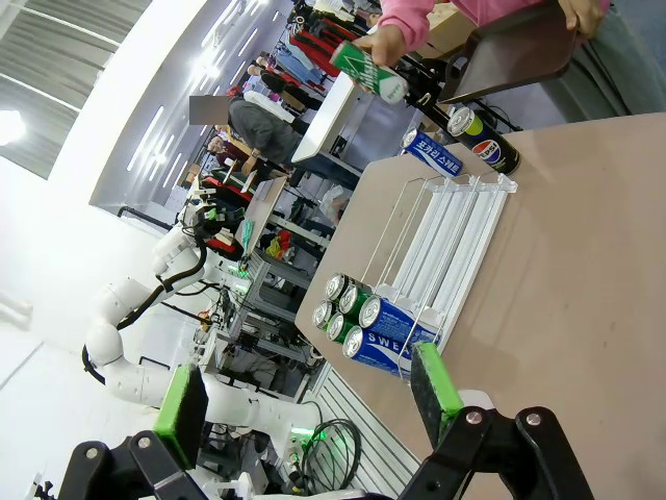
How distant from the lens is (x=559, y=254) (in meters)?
0.459

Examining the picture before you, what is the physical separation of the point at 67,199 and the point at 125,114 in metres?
1.255

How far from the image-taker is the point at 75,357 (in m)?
3.595

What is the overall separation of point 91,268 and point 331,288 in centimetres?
423.2

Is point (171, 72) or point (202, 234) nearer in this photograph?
point (202, 234)

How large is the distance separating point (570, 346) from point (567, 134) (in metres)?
0.345

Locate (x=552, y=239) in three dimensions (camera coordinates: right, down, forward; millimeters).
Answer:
(314, -29, 482)

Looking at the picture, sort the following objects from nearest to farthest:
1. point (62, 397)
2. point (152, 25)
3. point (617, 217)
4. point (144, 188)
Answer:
1. point (617, 217)
2. point (62, 397)
3. point (152, 25)
4. point (144, 188)

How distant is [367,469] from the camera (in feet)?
2.671

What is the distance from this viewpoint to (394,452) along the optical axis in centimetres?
76.7

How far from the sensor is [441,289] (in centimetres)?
65.1

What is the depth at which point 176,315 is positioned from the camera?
11.125 feet

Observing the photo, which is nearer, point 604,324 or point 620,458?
point 620,458

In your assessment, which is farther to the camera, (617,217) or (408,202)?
(408,202)

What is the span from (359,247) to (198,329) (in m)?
2.443

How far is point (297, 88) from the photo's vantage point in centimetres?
501.3

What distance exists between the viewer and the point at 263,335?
3.112m

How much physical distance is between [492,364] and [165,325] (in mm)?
3439

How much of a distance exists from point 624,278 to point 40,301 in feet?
16.558

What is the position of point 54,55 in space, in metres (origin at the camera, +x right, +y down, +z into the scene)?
(-3.670, -2.675, 3.453)

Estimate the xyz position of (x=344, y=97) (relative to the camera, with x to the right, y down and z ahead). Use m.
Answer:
(0.064, -0.927, 2.036)

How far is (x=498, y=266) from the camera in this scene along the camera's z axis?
1.827 feet

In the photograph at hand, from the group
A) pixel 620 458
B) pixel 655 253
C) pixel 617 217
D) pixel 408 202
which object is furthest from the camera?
pixel 408 202
